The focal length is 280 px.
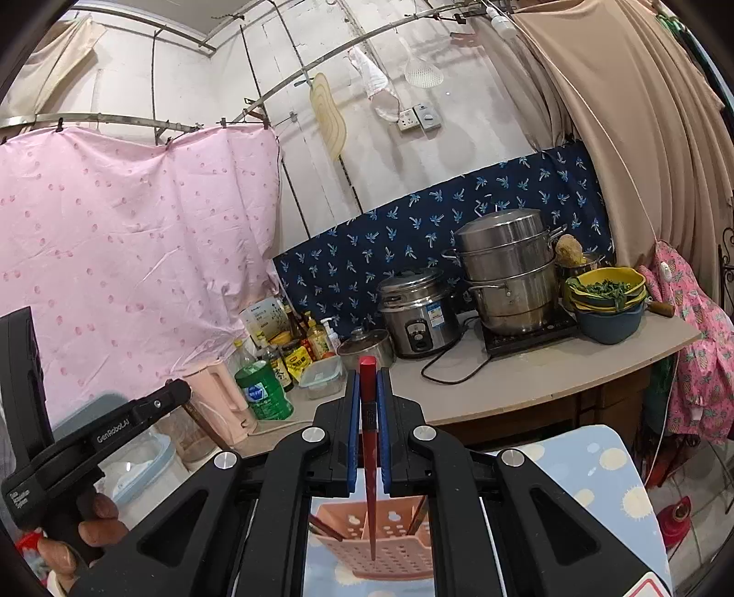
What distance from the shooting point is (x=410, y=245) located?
1077mm

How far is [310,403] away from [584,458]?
78.1cm

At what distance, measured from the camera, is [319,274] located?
1.25m

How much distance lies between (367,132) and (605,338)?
118.1 centimetres

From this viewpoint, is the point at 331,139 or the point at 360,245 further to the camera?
the point at 360,245

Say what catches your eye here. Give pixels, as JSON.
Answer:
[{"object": "red chopstick", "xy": [369, 464]}]

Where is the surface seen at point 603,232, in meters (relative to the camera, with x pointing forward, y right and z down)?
(0.723, 0.832, -0.271)

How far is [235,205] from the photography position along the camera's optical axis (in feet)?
3.35

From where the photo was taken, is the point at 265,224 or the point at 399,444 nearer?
the point at 399,444

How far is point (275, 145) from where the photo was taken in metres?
1.16

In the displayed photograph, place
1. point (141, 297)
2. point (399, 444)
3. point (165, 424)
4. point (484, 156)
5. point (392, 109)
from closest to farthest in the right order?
point (399, 444) → point (165, 424) → point (141, 297) → point (392, 109) → point (484, 156)

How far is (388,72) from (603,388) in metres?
1.45

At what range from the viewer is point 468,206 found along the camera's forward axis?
962mm

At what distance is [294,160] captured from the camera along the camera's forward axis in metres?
1.21

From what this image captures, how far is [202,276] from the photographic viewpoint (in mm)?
925

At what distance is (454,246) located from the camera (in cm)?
103.0

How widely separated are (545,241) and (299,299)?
1054 mm

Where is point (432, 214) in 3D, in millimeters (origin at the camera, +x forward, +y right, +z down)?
(1012, 238, -353)
